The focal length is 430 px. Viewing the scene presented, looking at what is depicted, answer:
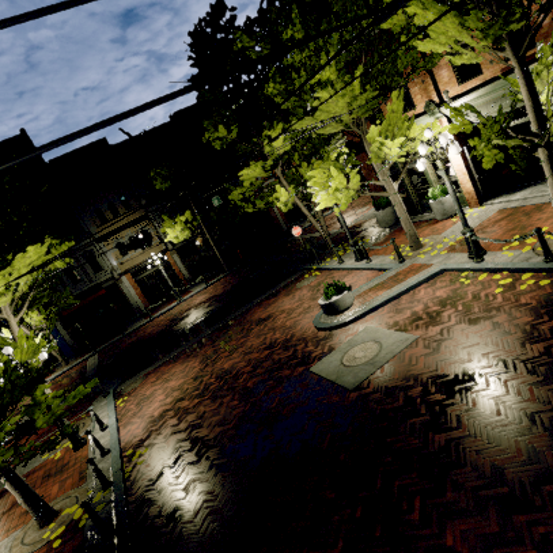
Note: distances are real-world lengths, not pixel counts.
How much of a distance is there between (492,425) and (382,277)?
8.12 metres

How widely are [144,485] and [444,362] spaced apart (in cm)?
701

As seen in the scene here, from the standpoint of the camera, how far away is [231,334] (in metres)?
17.0

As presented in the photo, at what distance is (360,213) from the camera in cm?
2741

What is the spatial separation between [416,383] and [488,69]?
1032 centimetres

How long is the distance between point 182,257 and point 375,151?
79.3 feet

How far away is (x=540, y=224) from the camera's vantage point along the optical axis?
11572mm

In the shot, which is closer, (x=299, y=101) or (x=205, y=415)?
(x=205, y=415)

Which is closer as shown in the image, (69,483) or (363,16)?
(363,16)

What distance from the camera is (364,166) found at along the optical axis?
20.2 m

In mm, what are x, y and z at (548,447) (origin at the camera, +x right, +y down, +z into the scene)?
(3505, 2210, 5319)

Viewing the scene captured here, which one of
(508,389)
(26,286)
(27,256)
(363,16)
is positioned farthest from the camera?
(26,286)

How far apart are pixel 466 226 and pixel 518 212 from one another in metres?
3.21

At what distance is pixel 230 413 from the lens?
10818mm

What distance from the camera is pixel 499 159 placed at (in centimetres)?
816

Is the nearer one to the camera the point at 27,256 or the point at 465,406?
the point at 465,406

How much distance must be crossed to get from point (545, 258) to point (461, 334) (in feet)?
9.15

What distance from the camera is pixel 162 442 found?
11281 millimetres

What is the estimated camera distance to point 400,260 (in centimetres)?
1433

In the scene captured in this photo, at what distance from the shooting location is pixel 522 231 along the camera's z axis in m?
11.8

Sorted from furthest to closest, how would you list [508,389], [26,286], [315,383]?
[26,286]
[315,383]
[508,389]

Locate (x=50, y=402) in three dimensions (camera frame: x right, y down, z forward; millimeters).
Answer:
(-2469, 1404, 4918)

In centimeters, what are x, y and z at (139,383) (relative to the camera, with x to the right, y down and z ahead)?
(-528, 420, 1714)
